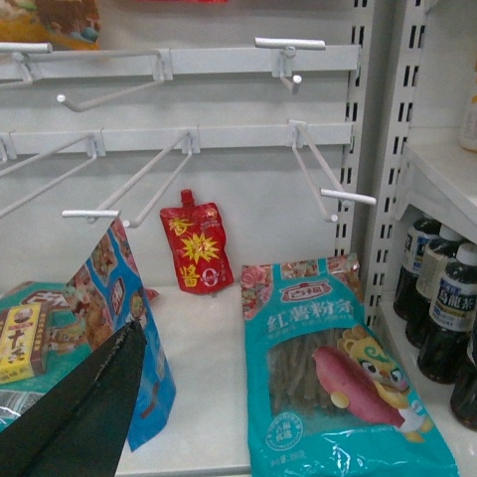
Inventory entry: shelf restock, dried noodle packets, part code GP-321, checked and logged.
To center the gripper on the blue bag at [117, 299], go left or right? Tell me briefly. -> Left, I think.
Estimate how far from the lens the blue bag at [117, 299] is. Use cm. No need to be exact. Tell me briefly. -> It's 40 cm away.
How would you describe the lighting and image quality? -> The lighting is rather dim and even, and the picture is slightly soft but clear enough to make out the packets.
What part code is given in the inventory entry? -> The part code given is GP-321.
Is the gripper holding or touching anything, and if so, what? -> Possibly the blue packet on the left
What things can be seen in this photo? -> There are blue and teal food packets, a red pouch, a small yellow packet, dark bottles, white shelves and white display hooks.
